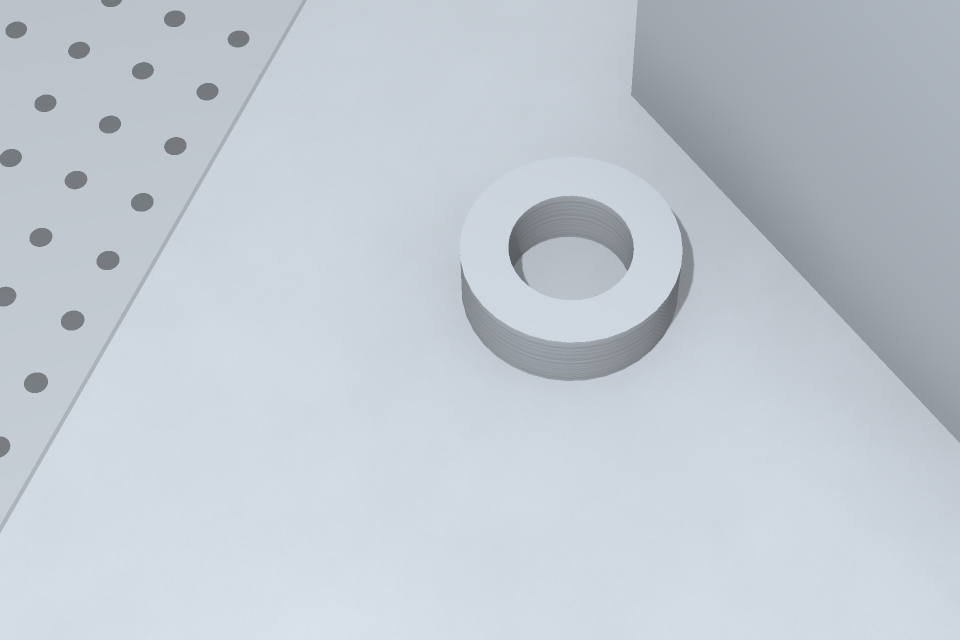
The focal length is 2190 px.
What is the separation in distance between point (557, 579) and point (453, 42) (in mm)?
168

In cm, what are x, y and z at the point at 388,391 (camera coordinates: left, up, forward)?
(2.3, -1.8, 55.8)

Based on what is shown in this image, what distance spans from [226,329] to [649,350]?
0.110 m

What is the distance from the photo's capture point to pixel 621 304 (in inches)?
21.57

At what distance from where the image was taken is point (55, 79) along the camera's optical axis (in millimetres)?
1588

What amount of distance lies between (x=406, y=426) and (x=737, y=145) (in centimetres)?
11.3

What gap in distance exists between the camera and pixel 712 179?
0.590 meters

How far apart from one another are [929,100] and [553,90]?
154 mm

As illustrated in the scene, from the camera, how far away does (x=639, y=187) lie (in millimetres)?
567

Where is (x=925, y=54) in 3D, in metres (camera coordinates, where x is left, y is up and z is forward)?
(-0.095, 0.057, 0.467)

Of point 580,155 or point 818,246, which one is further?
point 580,155

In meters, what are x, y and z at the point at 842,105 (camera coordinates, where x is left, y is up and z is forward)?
(-0.084, 0.050, 0.509)

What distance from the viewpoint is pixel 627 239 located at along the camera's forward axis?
565 millimetres

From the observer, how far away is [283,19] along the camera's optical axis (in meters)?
1.614

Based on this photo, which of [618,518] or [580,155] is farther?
[580,155]

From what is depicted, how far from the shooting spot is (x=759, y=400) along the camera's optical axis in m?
0.554

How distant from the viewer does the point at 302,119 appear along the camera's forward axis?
0.604m

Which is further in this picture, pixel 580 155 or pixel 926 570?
pixel 580 155

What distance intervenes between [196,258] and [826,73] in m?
0.176

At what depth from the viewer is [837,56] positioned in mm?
499
